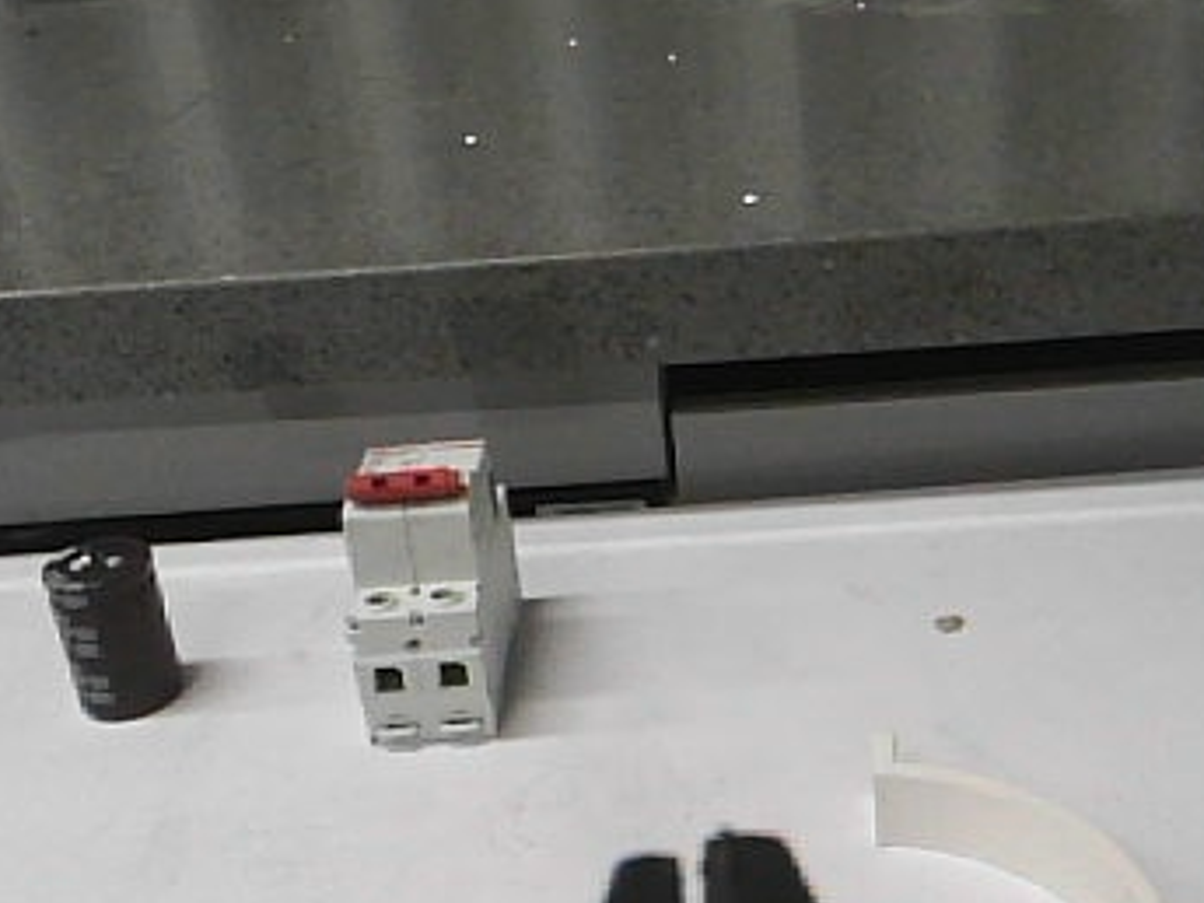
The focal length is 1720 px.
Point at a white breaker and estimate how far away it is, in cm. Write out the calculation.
Pixel: (425, 596)
Opposite edges: (427, 442), (438, 743)
Span in the image = √((438 − 427)² + (743 − 442)²) = 301 px
Actual span ≈ 8.4 cm
Distance from the camera = focal length × actual span ÷ span in the image = 1720 × 8.4 ÷ 301 = 48.0 cm
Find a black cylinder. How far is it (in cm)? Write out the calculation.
Pixel: (113, 635)
Opposite edges: (89, 539), (137, 718)
Span in the image = √((137 − 89)² + (718 − 539)²) = 185 px
Actual span ≈ 5.4 cm
Distance from the camera = focal length × actual span ÷ span in the image = 1720 × 5.4 ÷ 185 = 50.2 cm
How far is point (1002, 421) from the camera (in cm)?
58.7
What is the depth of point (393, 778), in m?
0.465
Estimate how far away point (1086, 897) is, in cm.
38.8
